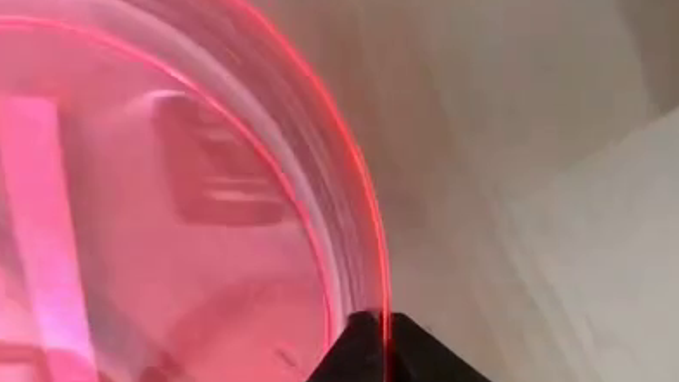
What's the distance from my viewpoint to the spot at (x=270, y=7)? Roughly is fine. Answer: 4 inches.
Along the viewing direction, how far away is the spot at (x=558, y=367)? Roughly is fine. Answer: 5 inches.
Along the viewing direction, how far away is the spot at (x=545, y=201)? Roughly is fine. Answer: 5 inches.
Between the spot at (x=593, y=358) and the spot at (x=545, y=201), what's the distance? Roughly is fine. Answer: 2 inches.
